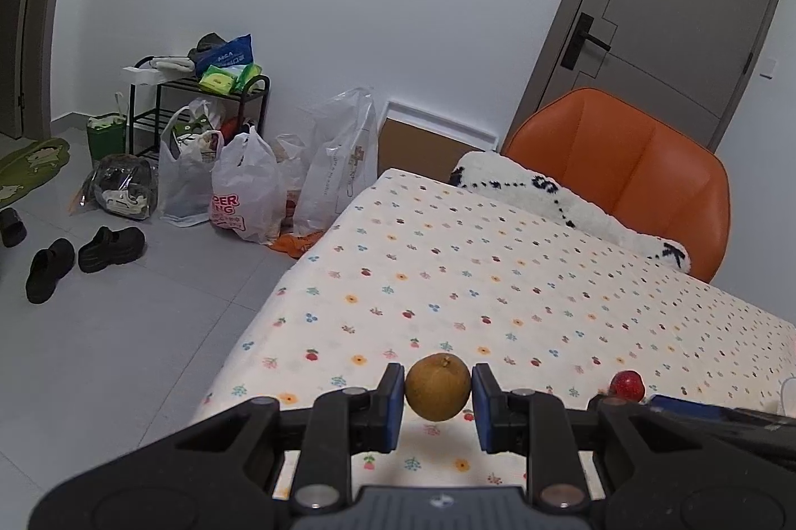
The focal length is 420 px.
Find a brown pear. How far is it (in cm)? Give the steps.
Pixel: (436, 386)
Endpoints: (437, 353), (437, 421)
Apparent size = 421 - 353 = 68 px
Real size ≈ 2.5 cm
Distance = focal length * real size / apparent size = 420 * 2.5 / 68 = 15.4 cm
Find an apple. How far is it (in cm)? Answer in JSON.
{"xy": [628, 384], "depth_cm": 24.8}
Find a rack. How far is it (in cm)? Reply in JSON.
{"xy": [208, 89], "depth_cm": 129.6}
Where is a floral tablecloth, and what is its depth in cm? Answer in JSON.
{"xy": [445, 258], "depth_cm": 33.5}
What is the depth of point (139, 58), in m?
1.416
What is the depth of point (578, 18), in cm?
130.1
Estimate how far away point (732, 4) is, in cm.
114.1
